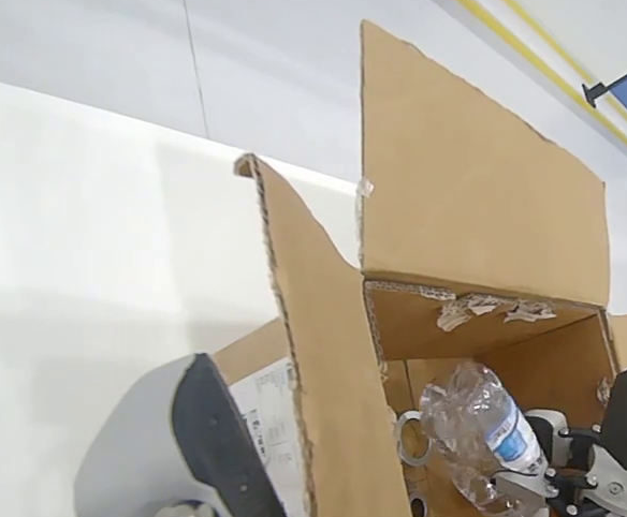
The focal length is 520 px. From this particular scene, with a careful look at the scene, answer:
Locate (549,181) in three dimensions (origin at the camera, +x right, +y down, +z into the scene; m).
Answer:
(0.174, -0.062, 0.377)

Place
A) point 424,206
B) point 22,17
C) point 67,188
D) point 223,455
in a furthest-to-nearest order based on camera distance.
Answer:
point 22,17, point 67,188, point 424,206, point 223,455

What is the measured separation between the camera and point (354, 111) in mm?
1620

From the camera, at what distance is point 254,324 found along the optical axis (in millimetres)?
412

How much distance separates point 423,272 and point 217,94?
44.85 inches

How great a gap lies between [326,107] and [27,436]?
1.353 m

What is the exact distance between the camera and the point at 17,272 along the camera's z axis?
0.345 m

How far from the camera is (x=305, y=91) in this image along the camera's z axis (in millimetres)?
1518

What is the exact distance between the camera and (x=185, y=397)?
10.4 cm

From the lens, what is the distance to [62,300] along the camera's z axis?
35.0cm

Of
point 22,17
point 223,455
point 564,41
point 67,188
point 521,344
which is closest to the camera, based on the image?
point 223,455

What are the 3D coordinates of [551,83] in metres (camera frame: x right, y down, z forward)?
(1.226, -0.949, 2.696)

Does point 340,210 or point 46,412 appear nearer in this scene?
point 46,412

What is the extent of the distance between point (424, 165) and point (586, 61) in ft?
10.232

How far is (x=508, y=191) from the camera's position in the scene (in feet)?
1.109

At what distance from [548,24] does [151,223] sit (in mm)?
2824

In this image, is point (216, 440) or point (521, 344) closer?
point (216, 440)

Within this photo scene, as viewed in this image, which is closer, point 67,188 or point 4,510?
point 4,510

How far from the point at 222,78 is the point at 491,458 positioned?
3.911ft

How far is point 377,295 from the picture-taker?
28.5 centimetres

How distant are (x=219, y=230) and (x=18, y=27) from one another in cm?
88.3

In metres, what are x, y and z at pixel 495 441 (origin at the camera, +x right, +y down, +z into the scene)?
(0.125, 0.128, 0.336)

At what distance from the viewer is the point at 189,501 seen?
8.6 cm
